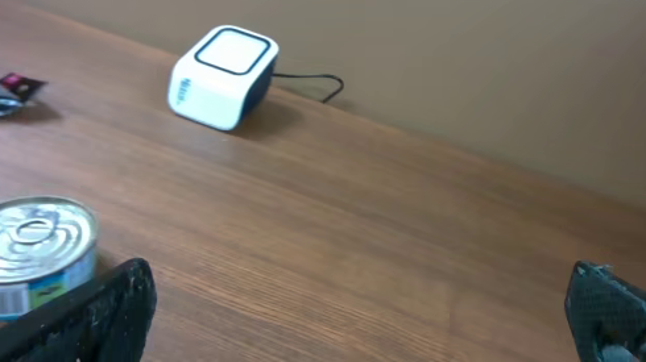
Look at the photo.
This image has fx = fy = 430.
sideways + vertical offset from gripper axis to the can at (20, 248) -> 20.5 centimeters left, 10.2 centimeters down
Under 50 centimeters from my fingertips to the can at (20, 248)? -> yes
